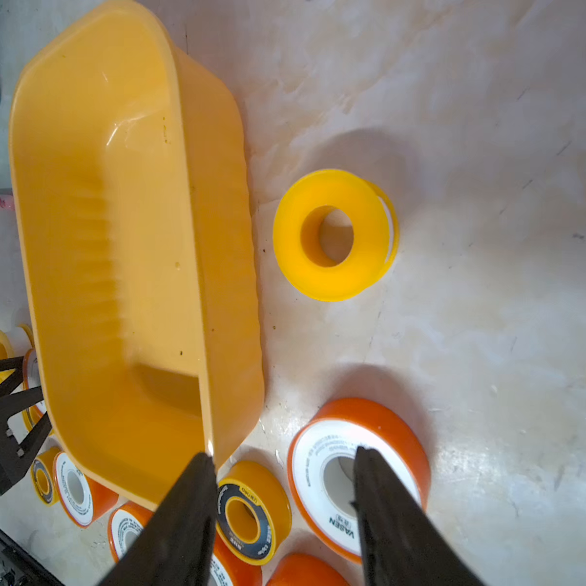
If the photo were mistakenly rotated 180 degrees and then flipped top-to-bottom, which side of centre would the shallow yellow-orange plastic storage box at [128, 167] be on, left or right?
right

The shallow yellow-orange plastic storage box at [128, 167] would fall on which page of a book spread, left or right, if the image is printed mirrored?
right

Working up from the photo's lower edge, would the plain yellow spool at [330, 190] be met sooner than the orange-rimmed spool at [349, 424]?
no

